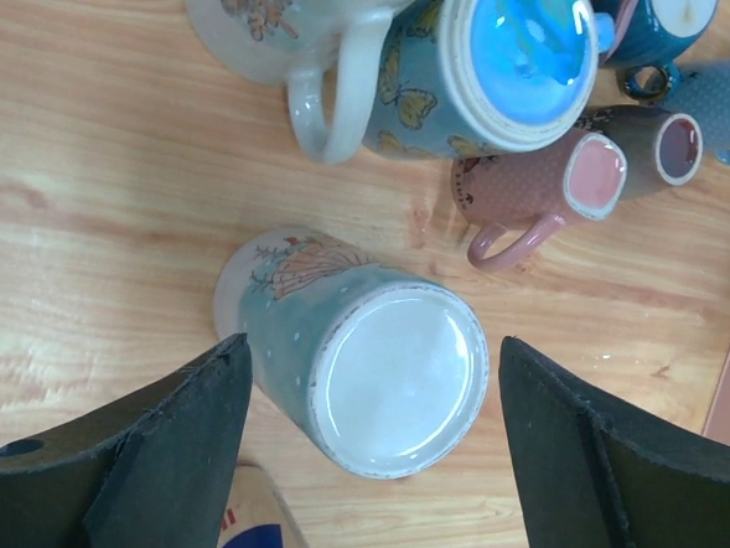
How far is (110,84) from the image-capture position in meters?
0.262

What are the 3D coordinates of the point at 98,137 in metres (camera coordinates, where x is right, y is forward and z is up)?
(-0.129, 0.263, 0.066)

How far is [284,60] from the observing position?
249 mm

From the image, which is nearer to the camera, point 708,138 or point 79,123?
point 79,123

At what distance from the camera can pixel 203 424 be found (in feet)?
0.352

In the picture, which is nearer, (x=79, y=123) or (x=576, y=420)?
(x=576, y=420)

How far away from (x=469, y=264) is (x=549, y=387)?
26.1 cm

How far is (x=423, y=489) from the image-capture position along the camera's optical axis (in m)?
0.374

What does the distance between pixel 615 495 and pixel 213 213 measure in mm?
253

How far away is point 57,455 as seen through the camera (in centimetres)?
6.8

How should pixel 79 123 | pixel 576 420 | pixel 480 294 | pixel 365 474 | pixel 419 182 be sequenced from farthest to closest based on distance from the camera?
pixel 480 294, pixel 419 182, pixel 79 123, pixel 365 474, pixel 576 420

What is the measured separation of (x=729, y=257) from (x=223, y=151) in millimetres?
455

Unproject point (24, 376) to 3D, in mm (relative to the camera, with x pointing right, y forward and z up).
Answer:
(-167, 264, -50)

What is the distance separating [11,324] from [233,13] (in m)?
0.179

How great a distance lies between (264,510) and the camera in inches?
10.49

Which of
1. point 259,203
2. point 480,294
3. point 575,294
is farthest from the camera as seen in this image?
point 575,294

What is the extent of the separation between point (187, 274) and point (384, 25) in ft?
0.541

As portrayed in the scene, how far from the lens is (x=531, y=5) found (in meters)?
0.218

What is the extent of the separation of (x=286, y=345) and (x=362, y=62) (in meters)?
0.114

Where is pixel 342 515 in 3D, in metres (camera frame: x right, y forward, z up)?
(-0.015, 0.351, -0.159)

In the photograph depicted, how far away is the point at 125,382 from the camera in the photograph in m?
0.284

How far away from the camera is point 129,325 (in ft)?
0.921

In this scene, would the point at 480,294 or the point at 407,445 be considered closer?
the point at 407,445
